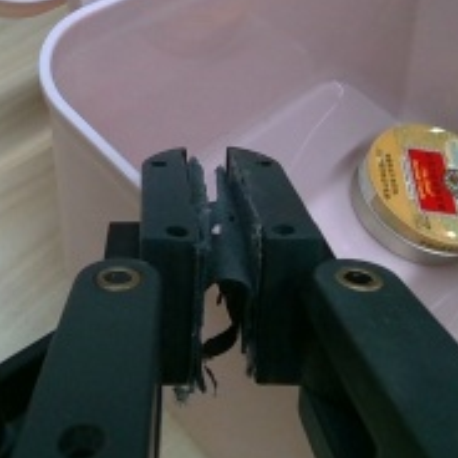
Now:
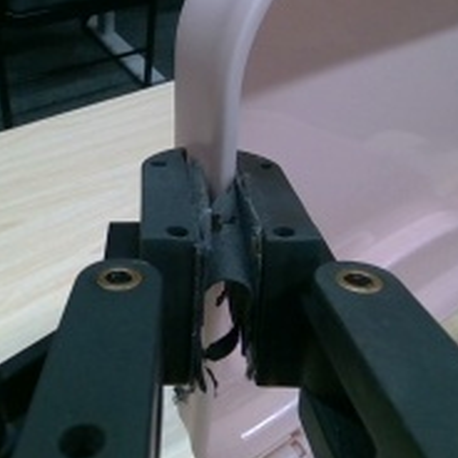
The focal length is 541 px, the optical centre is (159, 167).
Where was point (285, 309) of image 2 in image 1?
on the gripper
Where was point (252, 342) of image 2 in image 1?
on the gripper
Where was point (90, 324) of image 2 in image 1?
on the gripper
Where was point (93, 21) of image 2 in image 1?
out of view
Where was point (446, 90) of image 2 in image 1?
out of view
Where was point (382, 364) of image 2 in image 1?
on the gripper
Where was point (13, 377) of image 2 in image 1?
on the gripper
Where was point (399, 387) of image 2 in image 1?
on the gripper
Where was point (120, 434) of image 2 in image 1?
on the gripper
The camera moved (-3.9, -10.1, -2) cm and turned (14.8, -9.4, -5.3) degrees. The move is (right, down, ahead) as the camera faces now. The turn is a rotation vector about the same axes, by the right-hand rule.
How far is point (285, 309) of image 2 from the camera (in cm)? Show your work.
Same point in image 1: it moves with the camera, so can't triangulate
Depth by eye ≈ 7.8 cm
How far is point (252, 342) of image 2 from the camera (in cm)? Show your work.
Same point in image 1: it moves with the camera, so can't triangulate
Depth by eye ≈ 8.1 cm
